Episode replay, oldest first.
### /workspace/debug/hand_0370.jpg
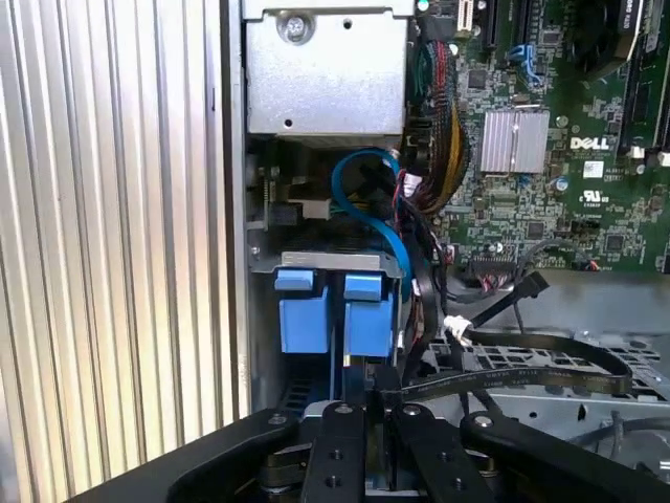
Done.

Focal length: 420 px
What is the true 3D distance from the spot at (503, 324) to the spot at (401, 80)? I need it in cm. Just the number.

23.1

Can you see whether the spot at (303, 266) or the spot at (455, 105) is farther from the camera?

spot at (455, 105)

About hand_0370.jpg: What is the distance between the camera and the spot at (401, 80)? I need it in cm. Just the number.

15.9

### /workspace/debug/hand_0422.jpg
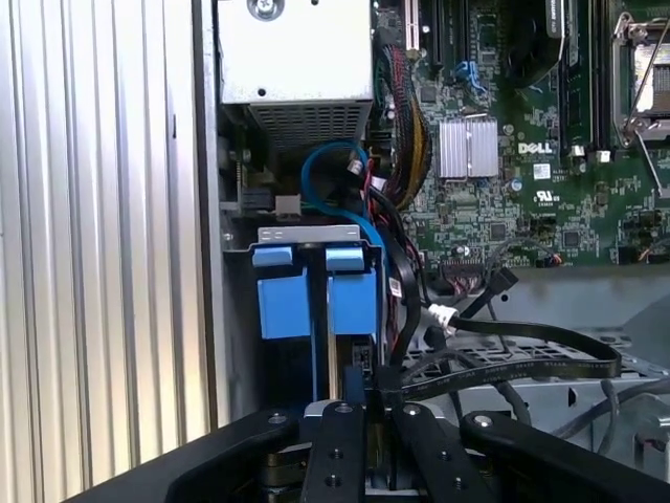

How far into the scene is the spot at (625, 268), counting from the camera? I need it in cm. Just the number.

33.0

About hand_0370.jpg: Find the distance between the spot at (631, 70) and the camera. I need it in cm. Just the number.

27.6

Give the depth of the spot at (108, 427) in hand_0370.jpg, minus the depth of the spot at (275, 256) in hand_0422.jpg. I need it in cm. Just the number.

21.6

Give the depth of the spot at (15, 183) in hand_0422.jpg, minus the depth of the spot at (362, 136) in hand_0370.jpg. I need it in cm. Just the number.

15.9

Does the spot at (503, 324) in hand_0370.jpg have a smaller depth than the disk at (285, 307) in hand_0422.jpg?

no

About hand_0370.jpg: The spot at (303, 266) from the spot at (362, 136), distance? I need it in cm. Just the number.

6.2

